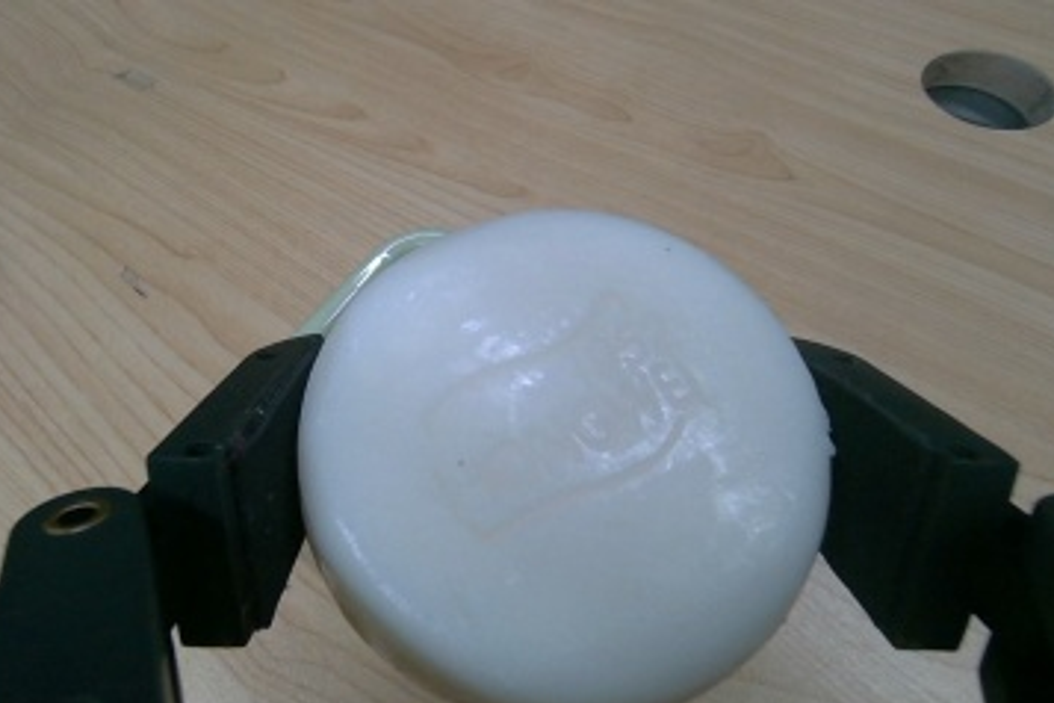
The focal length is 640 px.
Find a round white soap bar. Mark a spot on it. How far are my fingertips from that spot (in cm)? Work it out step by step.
Where the fingertips would meet: at (542, 391), depth ≈ 11.2 cm
Round white soap bar: at (568, 450), depth ≈ 7.1 cm
Ahead = object depth - fingertip depth = 7.1 - 11.2 = -4.1 cm
Right of the fingertips ≈ 0.0 cm
Down from the fingertips ≈ 0.4 cm
Straight-line distance = sqrt(ahead^2 + right^2 + down^2) = sqrt((-4.1)^2 + 0.0^2 + 0.4^2) = 4.1 cm
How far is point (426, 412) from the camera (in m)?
0.074
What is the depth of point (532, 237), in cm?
8.4
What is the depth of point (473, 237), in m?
0.086
